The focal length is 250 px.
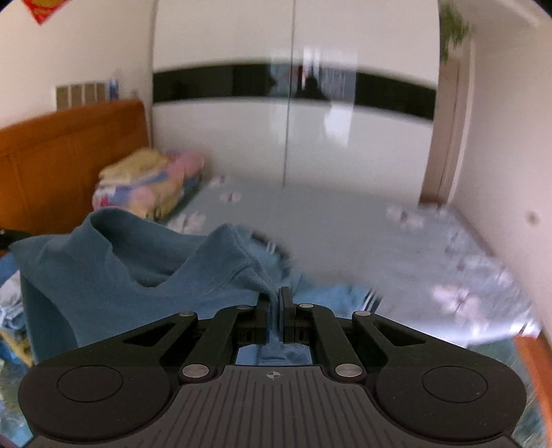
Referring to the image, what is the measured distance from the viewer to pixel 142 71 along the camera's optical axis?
1476 millimetres

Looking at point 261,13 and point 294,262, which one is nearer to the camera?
point 294,262

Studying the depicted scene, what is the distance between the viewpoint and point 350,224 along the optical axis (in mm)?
1089

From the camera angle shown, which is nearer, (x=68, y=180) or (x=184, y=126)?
(x=68, y=180)

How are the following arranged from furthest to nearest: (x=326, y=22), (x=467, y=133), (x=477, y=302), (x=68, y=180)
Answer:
(x=467, y=133), (x=326, y=22), (x=68, y=180), (x=477, y=302)

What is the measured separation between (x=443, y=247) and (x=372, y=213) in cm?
38.7

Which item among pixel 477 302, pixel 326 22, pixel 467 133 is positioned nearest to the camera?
pixel 477 302

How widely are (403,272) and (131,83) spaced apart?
198.2 centimetres

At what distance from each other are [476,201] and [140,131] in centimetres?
255.1

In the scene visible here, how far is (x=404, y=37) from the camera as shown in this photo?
3.636ft

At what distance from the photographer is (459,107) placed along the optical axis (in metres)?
1.599

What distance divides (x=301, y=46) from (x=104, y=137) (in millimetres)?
1310

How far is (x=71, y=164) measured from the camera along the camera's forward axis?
37.80 inches

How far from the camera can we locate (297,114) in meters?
1.561

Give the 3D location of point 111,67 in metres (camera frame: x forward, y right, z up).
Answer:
(1.178, -1.047, 1.105)

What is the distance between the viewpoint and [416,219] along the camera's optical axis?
1151 mm

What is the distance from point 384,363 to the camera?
0.200 ft

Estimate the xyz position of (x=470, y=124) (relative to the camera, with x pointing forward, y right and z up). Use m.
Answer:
(1.535, 1.634, 0.928)

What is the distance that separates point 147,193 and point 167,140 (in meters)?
0.941

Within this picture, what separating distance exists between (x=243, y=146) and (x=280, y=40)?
2.599 ft

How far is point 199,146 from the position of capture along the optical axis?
1760 millimetres

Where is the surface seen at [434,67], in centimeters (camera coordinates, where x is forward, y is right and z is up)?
(115.4, 104.1, 108.7)

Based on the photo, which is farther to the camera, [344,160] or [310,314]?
[344,160]
